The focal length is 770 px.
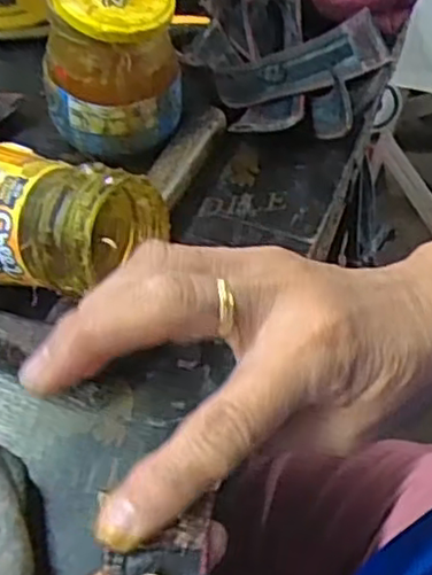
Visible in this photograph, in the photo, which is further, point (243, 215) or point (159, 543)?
point (243, 215)

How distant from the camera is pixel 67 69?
40.2 centimetres

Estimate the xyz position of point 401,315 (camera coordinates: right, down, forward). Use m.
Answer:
(0.064, 0.010, 0.262)

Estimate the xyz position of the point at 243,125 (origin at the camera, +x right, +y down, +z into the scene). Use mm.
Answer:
(16, -91, 431)

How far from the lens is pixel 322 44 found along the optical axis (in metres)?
0.469

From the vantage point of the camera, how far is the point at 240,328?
0.245 meters

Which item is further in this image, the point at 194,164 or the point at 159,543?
the point at 194,164

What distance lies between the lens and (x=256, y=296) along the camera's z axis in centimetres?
24.5

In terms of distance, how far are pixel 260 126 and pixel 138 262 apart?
0.194 metres

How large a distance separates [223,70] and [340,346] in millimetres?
282

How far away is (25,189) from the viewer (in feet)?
1.079

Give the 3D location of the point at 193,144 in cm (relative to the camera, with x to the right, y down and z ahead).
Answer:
(-1.2, -7.9, 42.9)

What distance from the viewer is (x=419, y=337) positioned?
26.0cm

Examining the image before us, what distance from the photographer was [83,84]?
1.319ft

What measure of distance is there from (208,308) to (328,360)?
41mm

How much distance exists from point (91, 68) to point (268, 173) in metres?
0.112

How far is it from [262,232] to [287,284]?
16.6 cm

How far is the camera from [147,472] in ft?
0.750

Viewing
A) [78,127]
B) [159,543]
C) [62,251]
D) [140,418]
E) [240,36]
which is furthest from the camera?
[240,36]

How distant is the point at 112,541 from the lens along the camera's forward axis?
0.228 m

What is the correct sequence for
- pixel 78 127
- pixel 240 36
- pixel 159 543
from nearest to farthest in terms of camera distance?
pixel 159 543 < pixel 78 127 < pixel 240 36

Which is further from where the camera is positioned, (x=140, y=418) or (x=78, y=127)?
(x=78, y=127)

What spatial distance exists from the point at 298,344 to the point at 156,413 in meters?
0.130
